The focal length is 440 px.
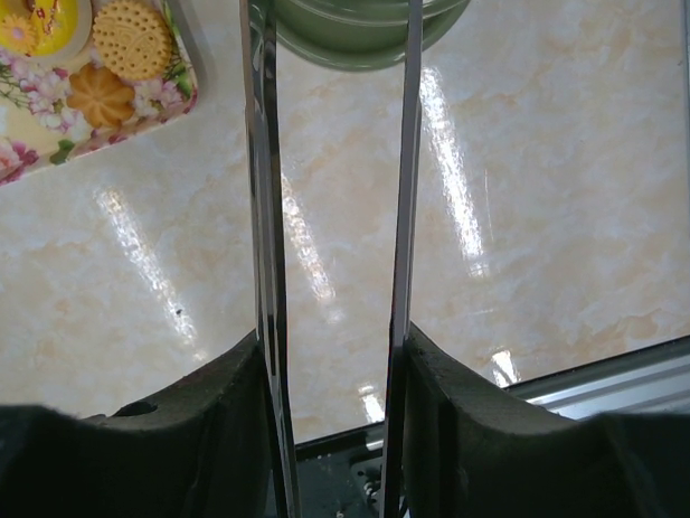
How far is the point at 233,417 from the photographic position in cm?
7.6

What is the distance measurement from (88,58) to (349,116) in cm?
18.2

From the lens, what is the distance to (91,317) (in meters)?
0.378

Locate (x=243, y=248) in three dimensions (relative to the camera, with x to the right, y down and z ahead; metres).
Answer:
(-0.082, -0.008, 0.355)

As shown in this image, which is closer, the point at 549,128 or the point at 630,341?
the point at 549,128

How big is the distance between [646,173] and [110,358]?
18.73 inches

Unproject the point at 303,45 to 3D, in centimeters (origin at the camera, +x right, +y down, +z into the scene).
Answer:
(-2.7, -14.0, 28.7)

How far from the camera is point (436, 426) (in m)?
0.075

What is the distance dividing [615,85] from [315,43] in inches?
8.48

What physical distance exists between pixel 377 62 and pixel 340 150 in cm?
6.6

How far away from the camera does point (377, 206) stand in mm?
343

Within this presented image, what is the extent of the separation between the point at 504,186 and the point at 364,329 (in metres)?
0.166

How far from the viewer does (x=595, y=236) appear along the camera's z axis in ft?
1.158

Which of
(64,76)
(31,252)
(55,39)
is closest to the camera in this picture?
(55,39)

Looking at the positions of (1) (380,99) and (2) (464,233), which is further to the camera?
(2) (464,233)

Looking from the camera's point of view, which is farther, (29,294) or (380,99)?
(29,294)

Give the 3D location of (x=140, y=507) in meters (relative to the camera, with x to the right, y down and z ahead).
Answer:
(-0.023, 0.028, 0.049)

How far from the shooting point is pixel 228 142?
0.324 meters

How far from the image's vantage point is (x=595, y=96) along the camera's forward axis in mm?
313

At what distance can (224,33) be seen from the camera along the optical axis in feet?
0.976

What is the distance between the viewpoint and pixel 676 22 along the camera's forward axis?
29.7 cm

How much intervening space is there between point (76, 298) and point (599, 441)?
41.9cm

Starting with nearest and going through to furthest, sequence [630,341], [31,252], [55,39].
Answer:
[55,39] → [31,252] → [630,341]
